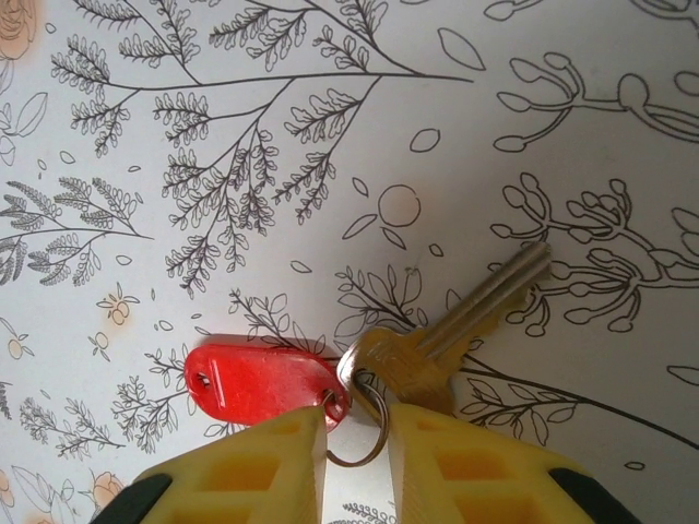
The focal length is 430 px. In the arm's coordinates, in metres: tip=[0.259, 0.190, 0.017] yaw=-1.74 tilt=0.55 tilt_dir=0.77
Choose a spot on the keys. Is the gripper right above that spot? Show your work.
Keys: at (262, 384)
Where the gripper would land: (367, 414)
Error right in the image ≈ -0.028 m
Error up in the image ≈ 0.002 m
Image right, in the arm's axes = (cos(yaw), sin(yaw)) = (cos(-1.74), sin(-1.74)) = (-0.168, -0.986)
Image up, in the arm's axes = (-sin(yaw), cos(yaw)) = (0.986, -0.168)
Move = error right × image right + error up × image up = -0.028 × (-0.168, -0.986) + 0.002 × (0.986, -0.168) = (0.007, 0.027) m
Target = tip + move = (0.259, 0.190) + (0.007, 0.027) = (0.266, 0.217) m
Length of the move = √(0.007² + 0.027²) = 0.028 m
Lined up (within 0.02 m)? 0.028 ≥ 0.02, so no
